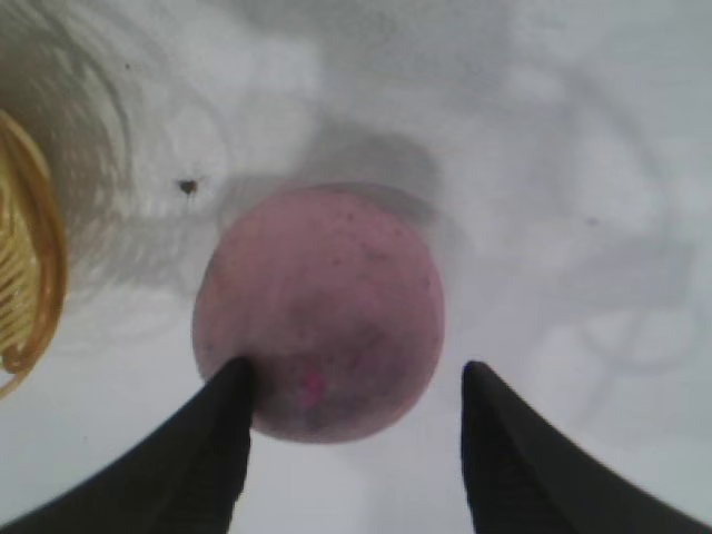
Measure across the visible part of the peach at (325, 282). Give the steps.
Real span ≈ 6.0 cm
Edge pixels: (300, 442), (340, 190)
Span in the image = √((340 − 300)² + (442 − 190)²) = 255 px
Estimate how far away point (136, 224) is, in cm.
16.4
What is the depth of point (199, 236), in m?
0.163
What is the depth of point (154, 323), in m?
0.177
